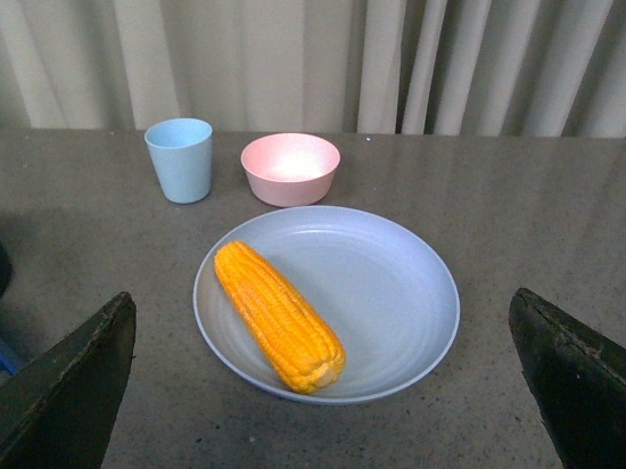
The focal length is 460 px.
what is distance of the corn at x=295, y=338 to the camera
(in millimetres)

322 mm.

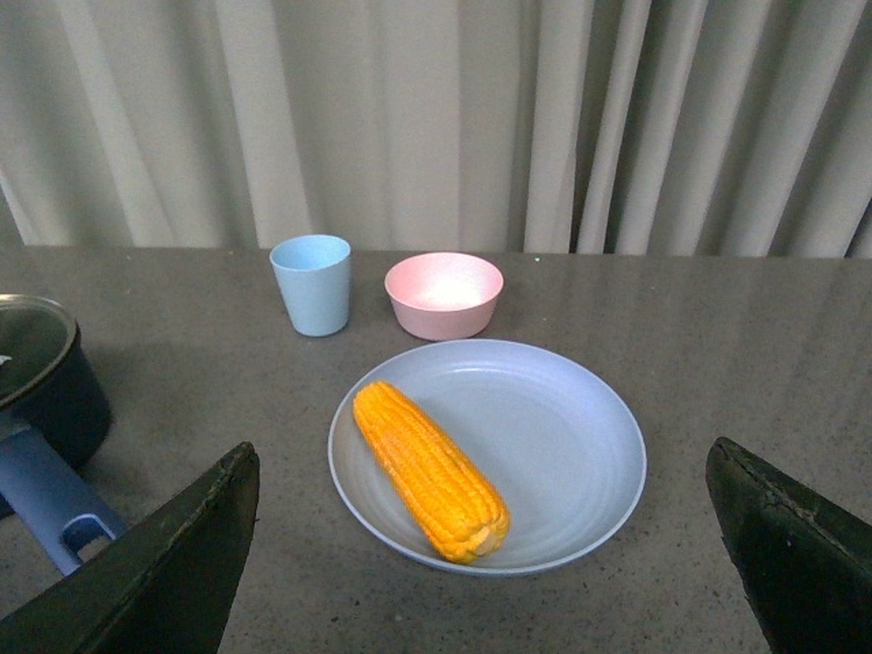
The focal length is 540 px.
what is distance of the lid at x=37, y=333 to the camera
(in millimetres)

433 mm.

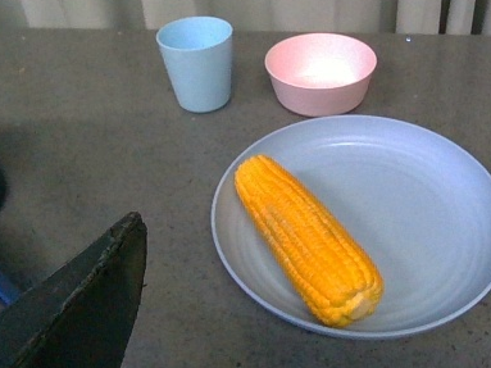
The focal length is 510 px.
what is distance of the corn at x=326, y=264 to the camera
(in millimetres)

322 mm.

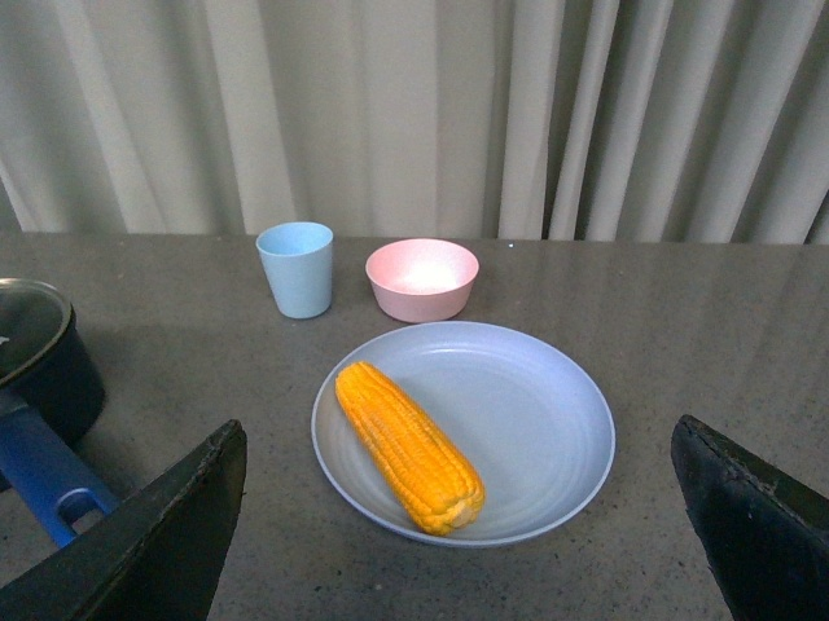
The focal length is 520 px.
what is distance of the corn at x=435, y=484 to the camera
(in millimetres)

315 mm.

